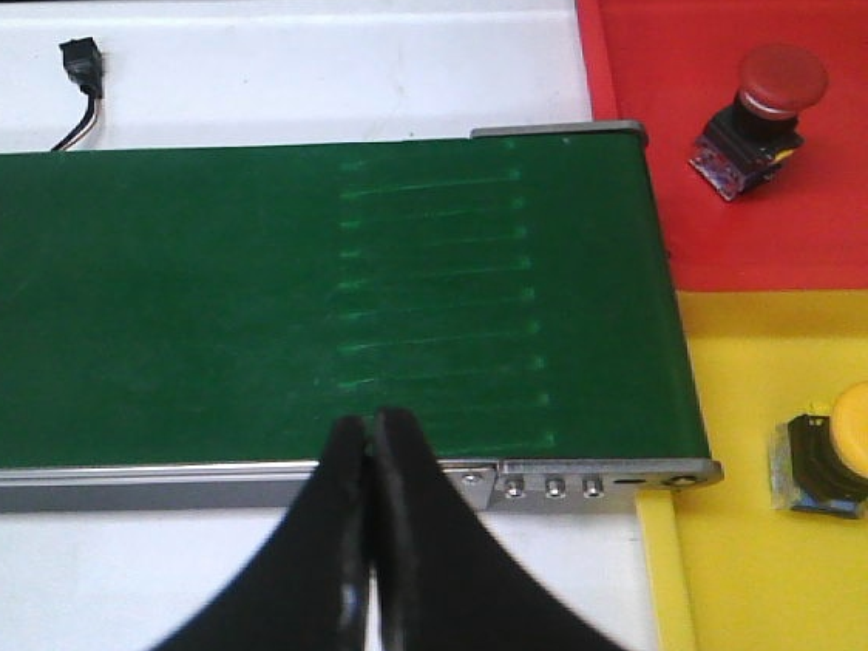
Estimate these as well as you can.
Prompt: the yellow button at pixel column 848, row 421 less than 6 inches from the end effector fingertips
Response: Nope

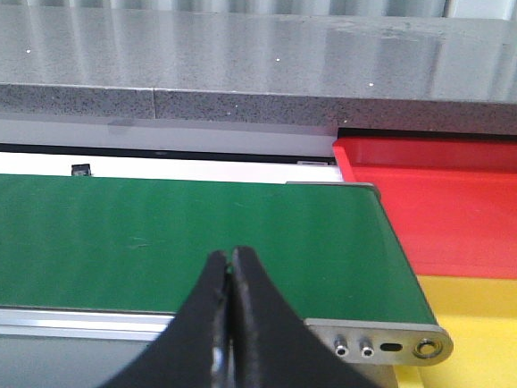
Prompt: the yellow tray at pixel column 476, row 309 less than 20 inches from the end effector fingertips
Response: Yep

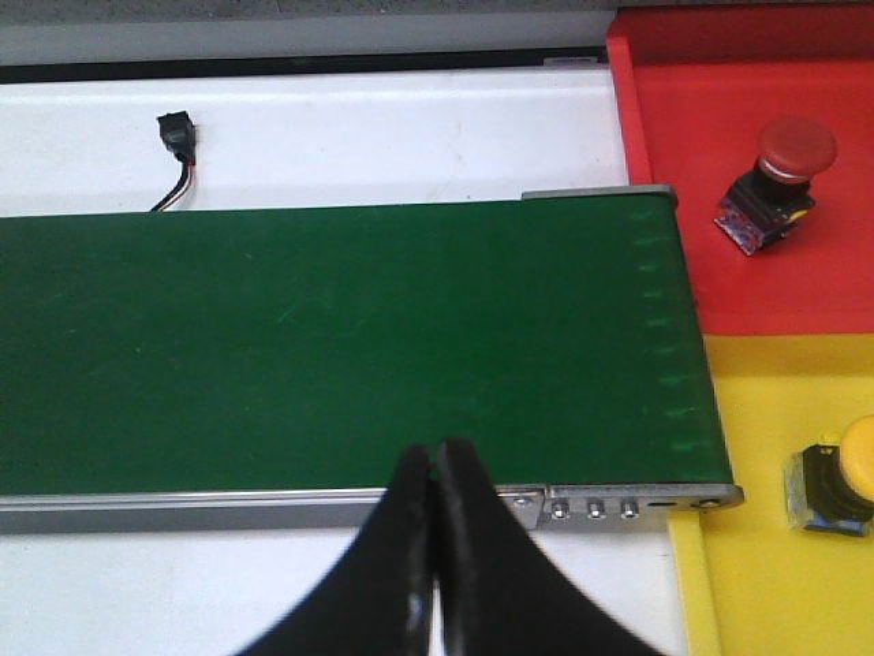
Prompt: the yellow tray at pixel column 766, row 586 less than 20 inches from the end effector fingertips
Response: Yep

